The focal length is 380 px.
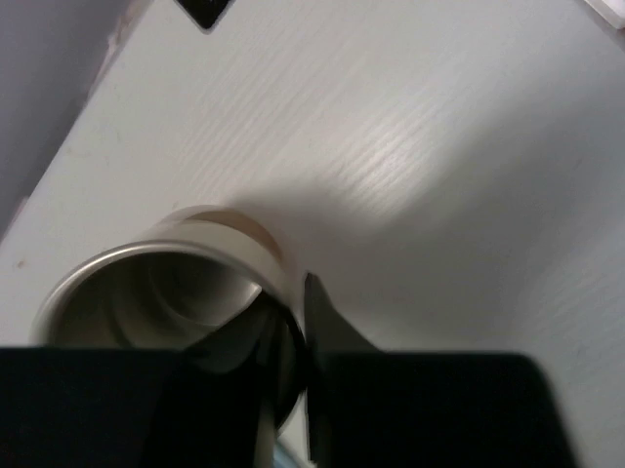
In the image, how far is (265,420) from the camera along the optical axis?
0.07m

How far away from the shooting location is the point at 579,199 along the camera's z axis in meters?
0.15

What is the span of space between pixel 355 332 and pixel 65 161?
236mm

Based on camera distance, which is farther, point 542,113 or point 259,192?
point 259,192

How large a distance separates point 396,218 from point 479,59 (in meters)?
0.07

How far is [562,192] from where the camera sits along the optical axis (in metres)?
0.15

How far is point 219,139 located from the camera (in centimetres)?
20.1

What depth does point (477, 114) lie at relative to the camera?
6.25 inches

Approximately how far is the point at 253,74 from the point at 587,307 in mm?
184

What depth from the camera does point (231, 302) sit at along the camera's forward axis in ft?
0.59

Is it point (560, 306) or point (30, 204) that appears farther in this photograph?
point (30, 204)

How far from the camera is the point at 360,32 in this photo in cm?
16.8

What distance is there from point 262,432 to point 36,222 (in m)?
0.27

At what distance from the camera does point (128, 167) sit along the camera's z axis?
224 mm

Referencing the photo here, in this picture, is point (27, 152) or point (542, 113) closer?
point (542, 113)

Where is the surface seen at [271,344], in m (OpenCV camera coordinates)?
(-0.009, 0.023, 0.084)

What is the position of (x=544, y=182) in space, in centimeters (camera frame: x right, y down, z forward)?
(9.5, -2.3, 15.5)

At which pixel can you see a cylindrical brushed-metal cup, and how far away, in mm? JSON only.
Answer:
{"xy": [156, 292], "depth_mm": 165}
